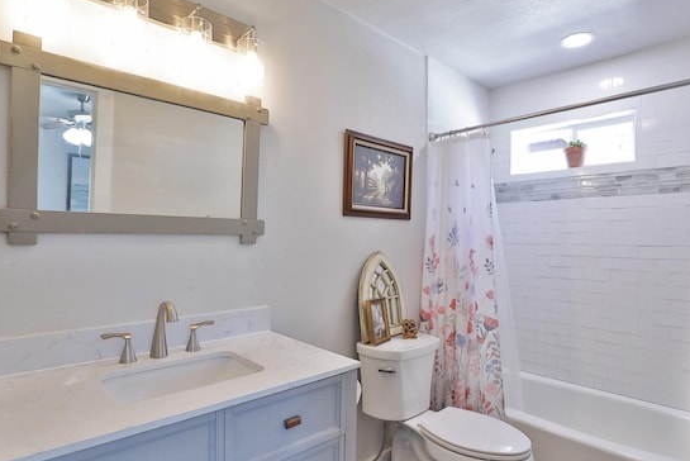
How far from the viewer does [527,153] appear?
290 cm

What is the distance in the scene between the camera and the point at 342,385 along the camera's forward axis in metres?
1.29

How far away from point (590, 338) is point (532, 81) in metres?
1.80

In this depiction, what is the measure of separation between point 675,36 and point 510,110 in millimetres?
990

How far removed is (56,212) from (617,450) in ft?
7.92

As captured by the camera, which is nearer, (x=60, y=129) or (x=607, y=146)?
(x=60, y=129)

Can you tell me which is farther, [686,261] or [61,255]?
[686,261]

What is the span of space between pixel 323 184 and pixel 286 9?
0.79 meters

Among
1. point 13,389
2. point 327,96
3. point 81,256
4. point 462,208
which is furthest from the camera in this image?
point 462,208

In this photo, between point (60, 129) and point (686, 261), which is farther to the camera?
point (686, 261)

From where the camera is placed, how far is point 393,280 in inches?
86.5

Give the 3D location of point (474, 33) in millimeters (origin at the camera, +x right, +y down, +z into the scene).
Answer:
(718, -1092, 2174)

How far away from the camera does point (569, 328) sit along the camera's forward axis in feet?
8.36

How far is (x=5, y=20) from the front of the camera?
3.84 feet

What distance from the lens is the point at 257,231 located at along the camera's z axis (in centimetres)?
165

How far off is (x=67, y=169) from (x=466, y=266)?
1891 mm

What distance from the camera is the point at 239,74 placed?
1.62 m

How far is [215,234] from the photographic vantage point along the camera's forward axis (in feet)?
5.07

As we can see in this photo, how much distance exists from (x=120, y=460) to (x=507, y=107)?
303cm

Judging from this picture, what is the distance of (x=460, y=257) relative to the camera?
7.46 feet

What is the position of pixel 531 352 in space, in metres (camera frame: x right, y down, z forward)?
(1.31, 0.86, 2.72)

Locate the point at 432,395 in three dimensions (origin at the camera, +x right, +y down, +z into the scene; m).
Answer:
(0.53, 0.99, 2.33)

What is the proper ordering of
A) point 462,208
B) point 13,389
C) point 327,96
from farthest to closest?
point 462,208 → point 327,96 → point 13,389
